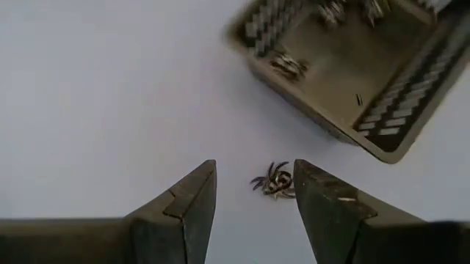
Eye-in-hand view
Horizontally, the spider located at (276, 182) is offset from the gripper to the right.
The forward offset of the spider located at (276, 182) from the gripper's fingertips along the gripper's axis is 5 cm.
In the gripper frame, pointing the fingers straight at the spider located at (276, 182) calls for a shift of 2 cm right and 4 cm down.
